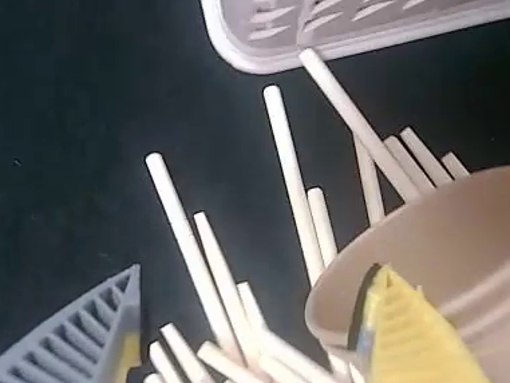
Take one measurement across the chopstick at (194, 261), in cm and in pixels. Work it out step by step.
Physical span ≈ 7.0 cm
Edge pixels: (152, 153), (225, 340)
Span in the image = √((225 − 152)² + (340 − 153)²) = 201 px
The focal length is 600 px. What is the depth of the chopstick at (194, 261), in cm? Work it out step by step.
Distance from the camera = focal length × physical span ÷ span in the image = 600 × 7.0 ÷ 201 = 20.9 cm
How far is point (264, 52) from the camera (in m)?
0.21
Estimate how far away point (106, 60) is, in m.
0.21
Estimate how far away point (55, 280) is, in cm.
21.4
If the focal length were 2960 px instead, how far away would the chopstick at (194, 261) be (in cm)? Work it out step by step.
Distance from the camera = focal length × physical span ÷ span in the image = 2960 × 7.0 ÷ 201 = 103.1 cm
